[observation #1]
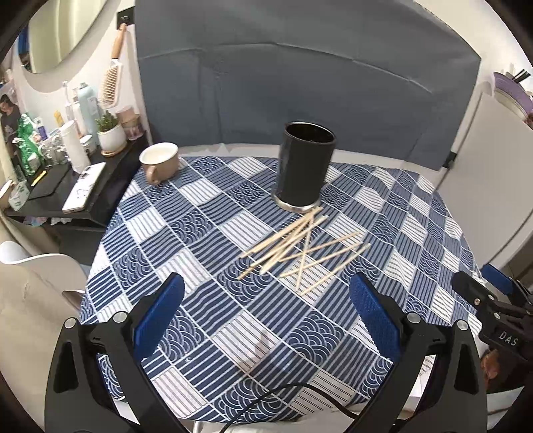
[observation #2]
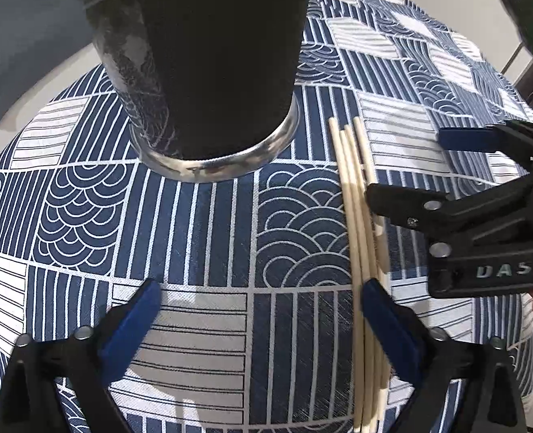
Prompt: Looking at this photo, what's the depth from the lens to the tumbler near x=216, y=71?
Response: 3 inches.

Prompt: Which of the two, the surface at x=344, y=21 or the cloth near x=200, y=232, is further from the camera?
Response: The surface at x=344, y=21.

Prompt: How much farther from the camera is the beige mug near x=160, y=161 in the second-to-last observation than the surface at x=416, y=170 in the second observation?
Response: 10 inches.

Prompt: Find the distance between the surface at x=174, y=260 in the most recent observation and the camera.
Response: 5 inches.

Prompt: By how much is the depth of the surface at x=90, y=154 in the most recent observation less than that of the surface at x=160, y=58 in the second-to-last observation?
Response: 9 inches.

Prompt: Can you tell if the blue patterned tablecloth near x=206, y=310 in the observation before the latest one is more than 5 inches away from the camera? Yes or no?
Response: Yes.

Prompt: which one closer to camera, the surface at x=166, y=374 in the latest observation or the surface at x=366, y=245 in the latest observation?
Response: The surface at x=166, y=374 in the latest observation.

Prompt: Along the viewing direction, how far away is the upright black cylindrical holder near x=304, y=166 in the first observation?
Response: 14 inches.

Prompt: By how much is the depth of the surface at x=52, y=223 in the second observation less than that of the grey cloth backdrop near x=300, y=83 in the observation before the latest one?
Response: 13 inches.

